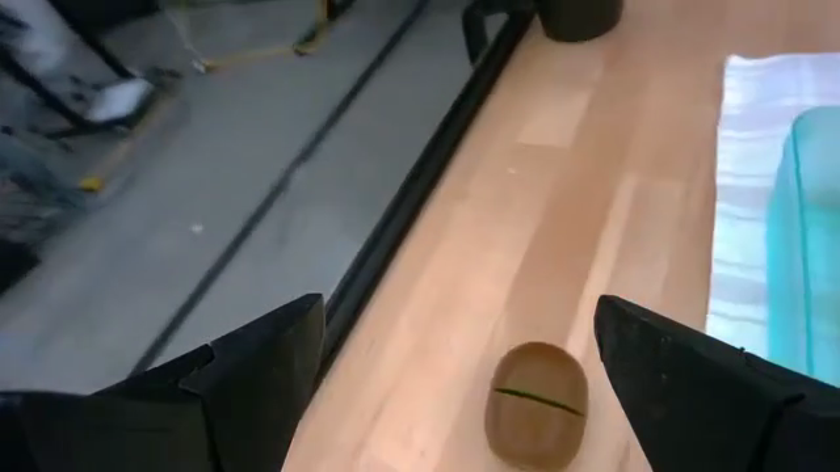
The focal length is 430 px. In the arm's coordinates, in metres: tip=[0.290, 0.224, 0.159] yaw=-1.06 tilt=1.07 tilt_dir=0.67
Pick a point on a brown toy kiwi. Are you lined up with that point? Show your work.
Brown toy kiwi: at (534, 414)
Spot straight below the gripper: (521, 443)
Offset right in the picture: about 0.009 m
Offset up in the picture: about 0.010 m
Picture right, in the arm's axes = (cos(yaw), sin(yaw)) = (cos(-1.06), sin(-1.06)) = (0.489, -0.872)
Picture up, in the arm's axes = (-sin(yaw), cos(yaw)) = (0.872, 0.489)
Move = offset right * picture right + offset up * picture up = 0.009 * (0.489, -0.872) + 0.010 * (0.872, 0.489) = (0.013, -0.003) m
New position = tip + move = (0.290, 0.224) + (0.013, -0.003) = (0.303, 0.221) m
Distance to move = sqrt(0.013^2 + (-0.003)^2) = 0.013 m
Lined up (within 0.02 m)? 0.013 < 0.02, so yes
